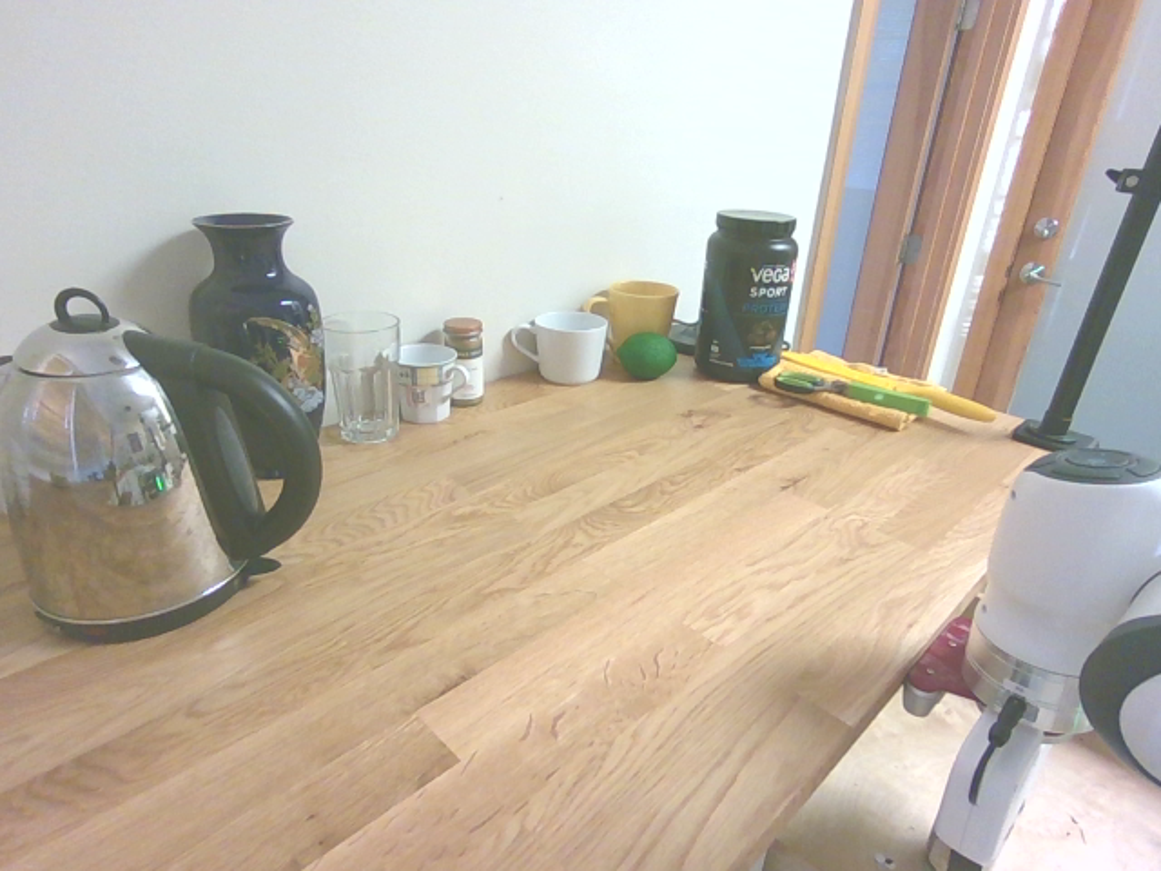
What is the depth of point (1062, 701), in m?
0.442
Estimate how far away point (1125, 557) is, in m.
0.404
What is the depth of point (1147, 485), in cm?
39.6
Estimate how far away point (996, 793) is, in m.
0.429
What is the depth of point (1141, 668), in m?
0.337
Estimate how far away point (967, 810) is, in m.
0.441
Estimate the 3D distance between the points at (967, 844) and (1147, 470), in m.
0.253
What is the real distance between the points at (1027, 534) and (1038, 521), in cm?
1.1
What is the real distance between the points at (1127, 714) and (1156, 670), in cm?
2.7
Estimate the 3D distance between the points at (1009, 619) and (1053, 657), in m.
0.030
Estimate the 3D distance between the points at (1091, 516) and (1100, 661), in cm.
9.9
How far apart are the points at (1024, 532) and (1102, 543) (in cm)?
3.9
